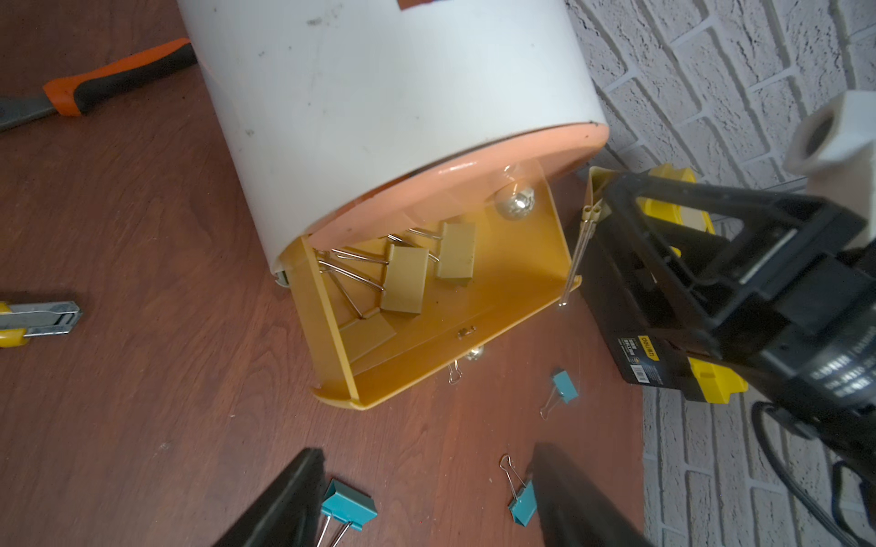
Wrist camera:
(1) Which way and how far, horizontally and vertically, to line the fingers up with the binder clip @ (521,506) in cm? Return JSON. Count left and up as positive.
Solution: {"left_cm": -12.1, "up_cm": -35.6}
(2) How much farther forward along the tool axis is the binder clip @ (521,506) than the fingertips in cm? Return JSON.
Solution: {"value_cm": 17.9}
